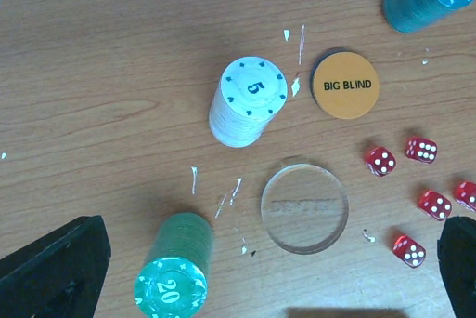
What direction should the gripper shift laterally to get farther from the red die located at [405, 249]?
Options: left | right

left

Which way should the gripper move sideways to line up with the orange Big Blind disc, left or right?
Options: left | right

right

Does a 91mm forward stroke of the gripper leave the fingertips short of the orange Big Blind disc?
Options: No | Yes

Yes

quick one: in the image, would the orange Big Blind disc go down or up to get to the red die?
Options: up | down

down

